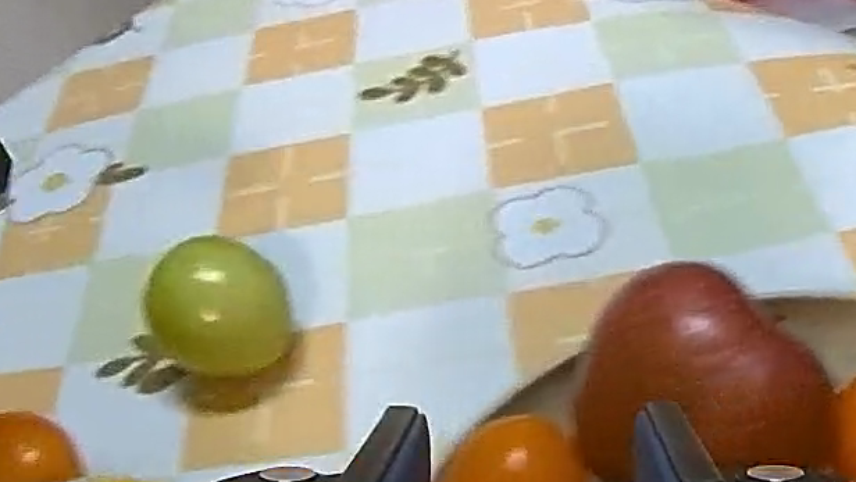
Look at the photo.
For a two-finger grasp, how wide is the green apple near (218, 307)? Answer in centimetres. 4.9cm
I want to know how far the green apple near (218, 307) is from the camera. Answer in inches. 12.1in
